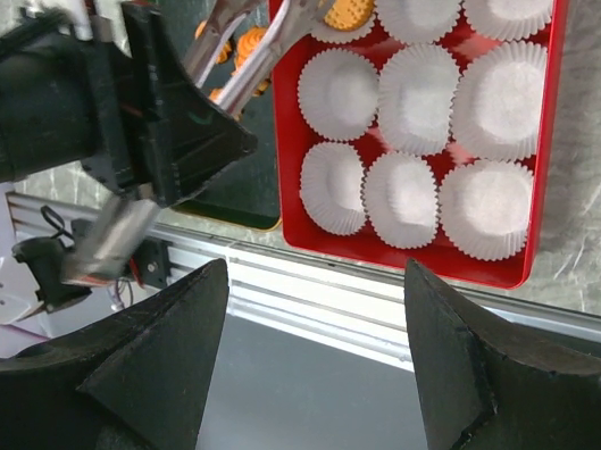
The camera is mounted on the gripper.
- end effector to the orange cookie at pixel 351,10 axial: 26.8 cm
- the dark green tray at pixel 243,198 lateral offset from jaws: left: 8.8 cm
- the red tray at pixel 440,257 offset from gripper (L/R): right: 9.3 cm
- approach-axis distance from the gripper tips to the red tray at pixel 440,257: 12.2 cm
- the orange cookie at pixel 351,10 offset from gripper (L/R): right: 2.1 cm
- the dark green tray at pixel 243,198 distance along gripper axis: 24.0 cm
